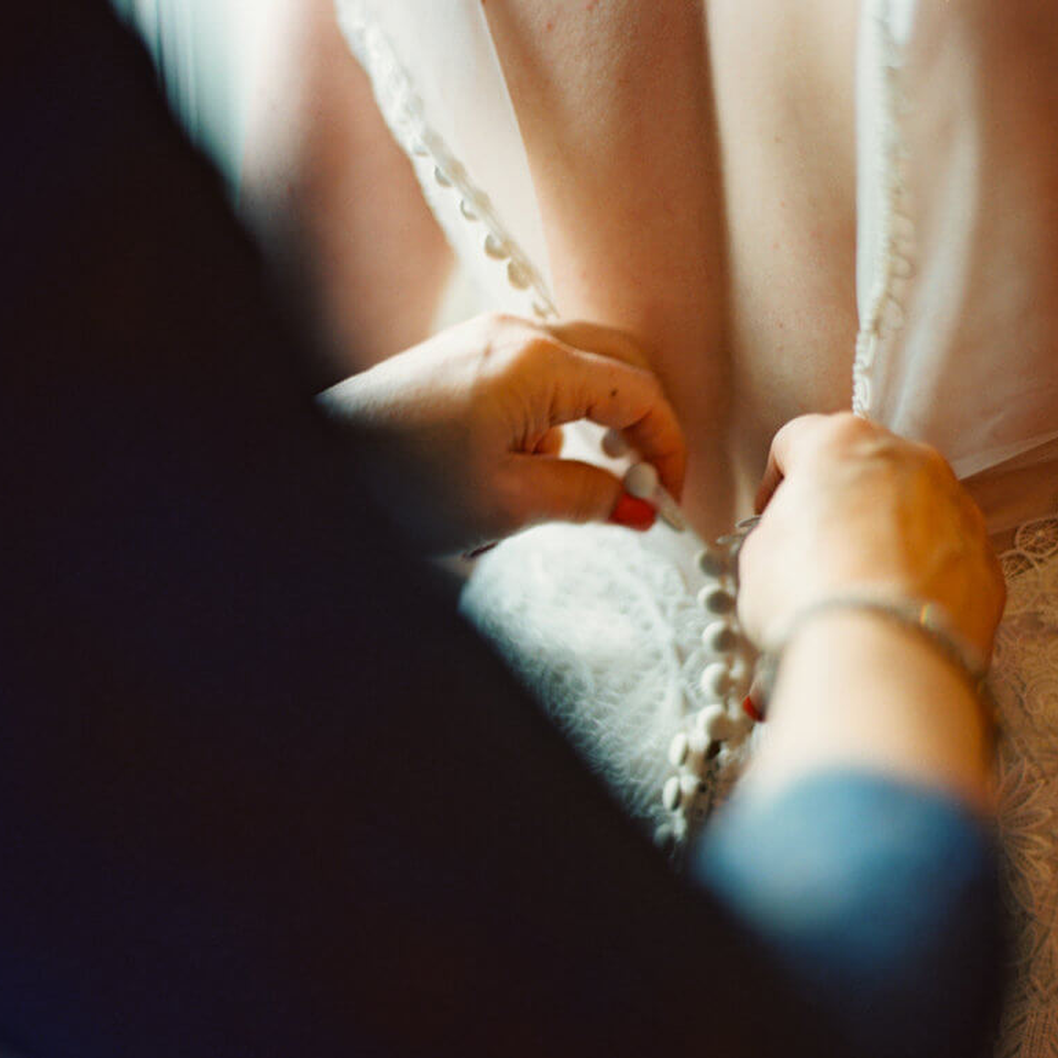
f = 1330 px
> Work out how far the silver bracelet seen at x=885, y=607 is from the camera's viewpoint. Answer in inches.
15.3in
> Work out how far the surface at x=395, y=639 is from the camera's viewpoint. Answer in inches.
11.0in
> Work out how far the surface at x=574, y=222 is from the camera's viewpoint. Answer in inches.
19.5in
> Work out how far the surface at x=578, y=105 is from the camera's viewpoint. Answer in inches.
18.6in
